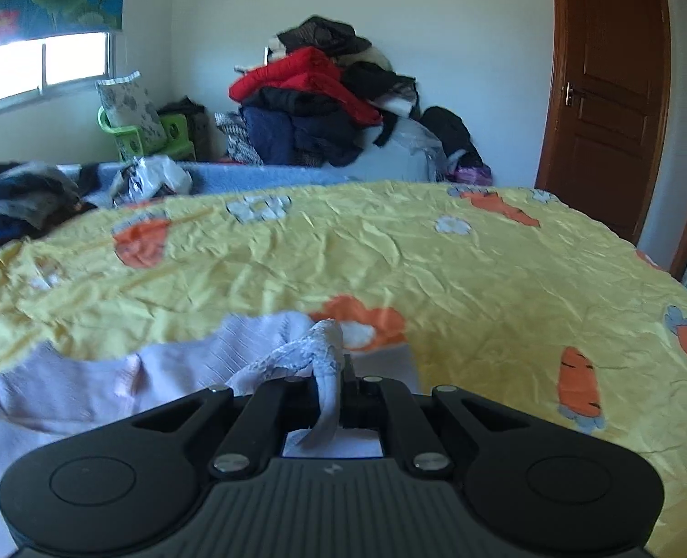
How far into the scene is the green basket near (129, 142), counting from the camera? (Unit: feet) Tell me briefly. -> Estimated at 5.0 ft.
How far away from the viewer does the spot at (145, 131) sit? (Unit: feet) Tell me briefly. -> The camera is 5.2 ft from the spot at (145, 131).
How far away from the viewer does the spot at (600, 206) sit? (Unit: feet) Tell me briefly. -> It's roughly 5.5 ft from the lens.
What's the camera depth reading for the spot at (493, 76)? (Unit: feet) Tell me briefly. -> About 5.1 ft from the camera.
